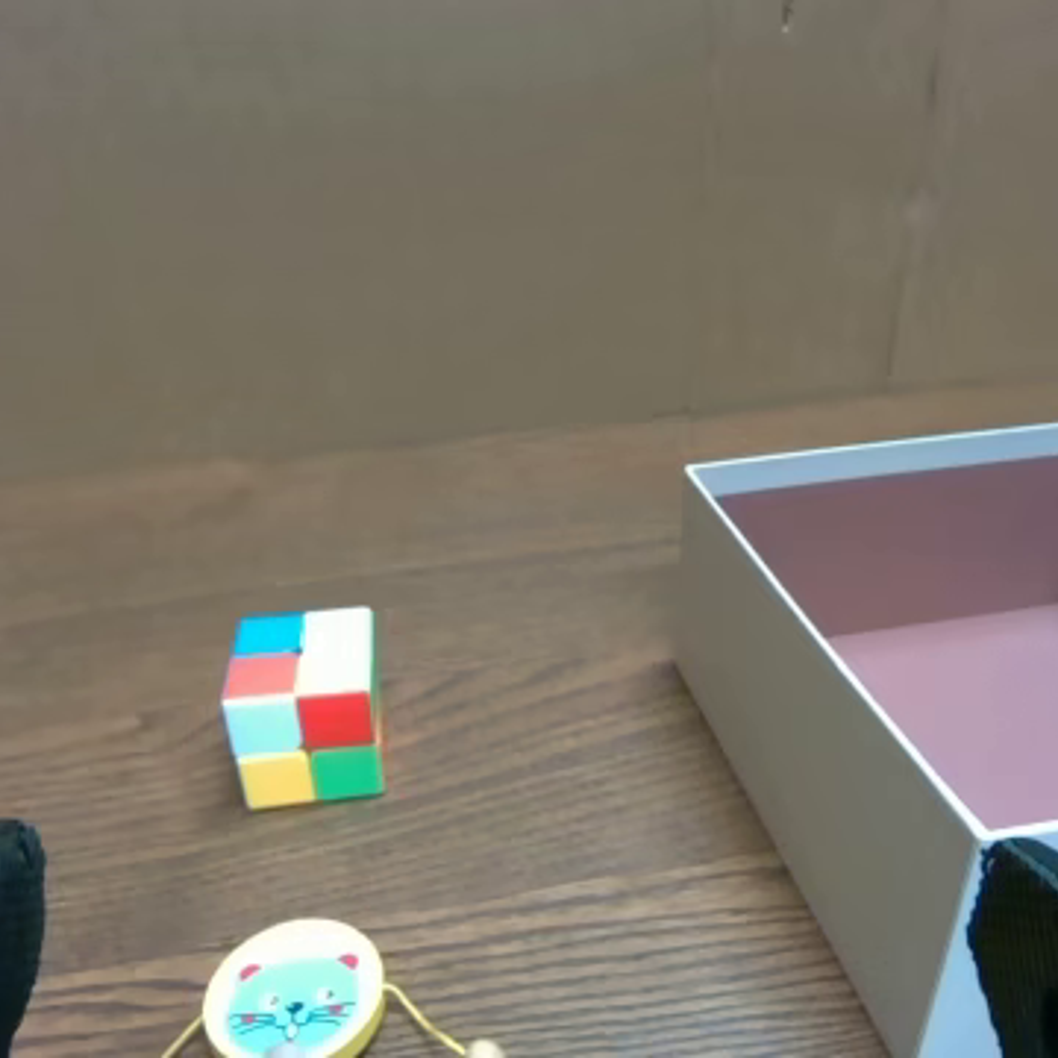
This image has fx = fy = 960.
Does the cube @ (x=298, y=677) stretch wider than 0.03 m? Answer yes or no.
Yes

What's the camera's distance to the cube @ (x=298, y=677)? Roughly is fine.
Estimated at 0.32 m.

